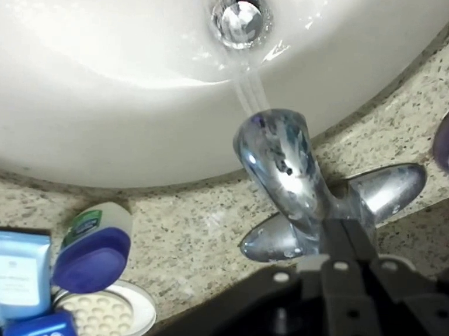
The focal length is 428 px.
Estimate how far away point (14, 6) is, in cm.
28.3
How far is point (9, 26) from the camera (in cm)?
28.3
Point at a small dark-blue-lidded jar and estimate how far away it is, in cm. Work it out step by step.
Position in the image: (92, 246)
Opposite edges: (80, 294), (110, 202)
Size in pixels = √((110 − 80)² + (294 − 202)²) = 97 px
Physical size ≈ 6.5 cm
Depth = focal length × physical size / size in pixels = 428 × 6.5 / 97 = 28.7 cm
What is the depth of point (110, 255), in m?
0.28
